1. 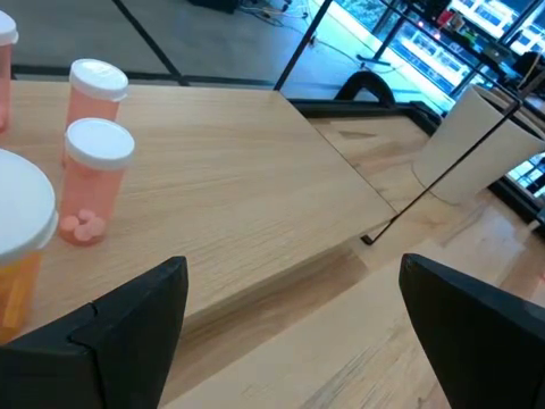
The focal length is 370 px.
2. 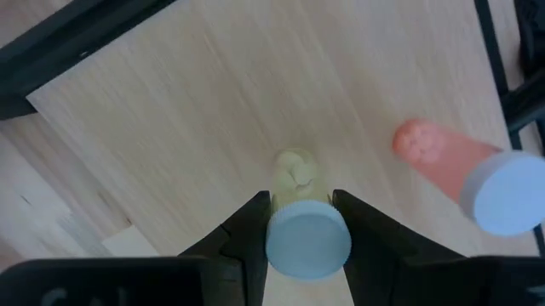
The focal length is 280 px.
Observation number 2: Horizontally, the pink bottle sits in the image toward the right.
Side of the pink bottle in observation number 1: left.
